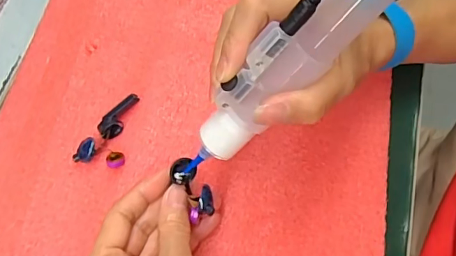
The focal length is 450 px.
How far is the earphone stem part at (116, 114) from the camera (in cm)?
30.7
